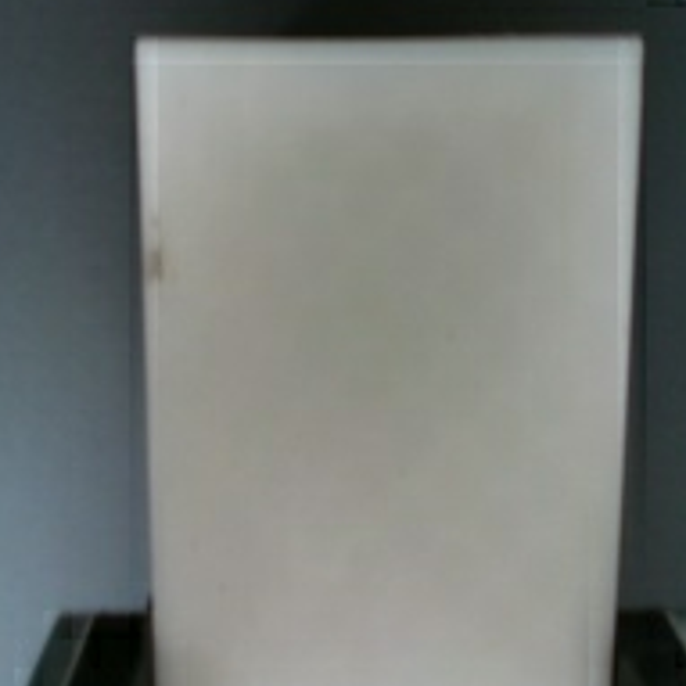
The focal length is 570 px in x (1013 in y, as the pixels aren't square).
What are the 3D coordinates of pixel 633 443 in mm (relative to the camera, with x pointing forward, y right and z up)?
(114, 58, -11)

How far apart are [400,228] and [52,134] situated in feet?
0.246

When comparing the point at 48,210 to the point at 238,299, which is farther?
the point at 48,210

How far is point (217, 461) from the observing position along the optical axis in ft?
0.248

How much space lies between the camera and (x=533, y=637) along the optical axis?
0.077m

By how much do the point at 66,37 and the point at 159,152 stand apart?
5.0 cm

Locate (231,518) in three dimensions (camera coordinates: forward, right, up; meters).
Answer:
(0.076, -0.015, -0.013)

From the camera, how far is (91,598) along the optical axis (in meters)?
0.118

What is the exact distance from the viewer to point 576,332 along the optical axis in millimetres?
72

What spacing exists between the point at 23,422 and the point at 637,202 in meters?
0.123

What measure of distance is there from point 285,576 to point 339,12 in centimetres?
6.1

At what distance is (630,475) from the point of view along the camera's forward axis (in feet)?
0.376

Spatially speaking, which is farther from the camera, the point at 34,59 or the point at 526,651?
the point at 34,59

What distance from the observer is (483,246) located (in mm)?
72

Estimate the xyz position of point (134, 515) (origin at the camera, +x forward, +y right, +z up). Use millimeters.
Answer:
(116, -43, -20)

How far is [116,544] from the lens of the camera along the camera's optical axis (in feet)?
0.382

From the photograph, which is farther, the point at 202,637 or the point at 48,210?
the point at 48,210

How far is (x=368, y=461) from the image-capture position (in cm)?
7.5

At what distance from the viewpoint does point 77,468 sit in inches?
4.54

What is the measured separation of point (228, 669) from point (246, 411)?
0.021m

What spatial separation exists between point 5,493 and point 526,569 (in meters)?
0.102
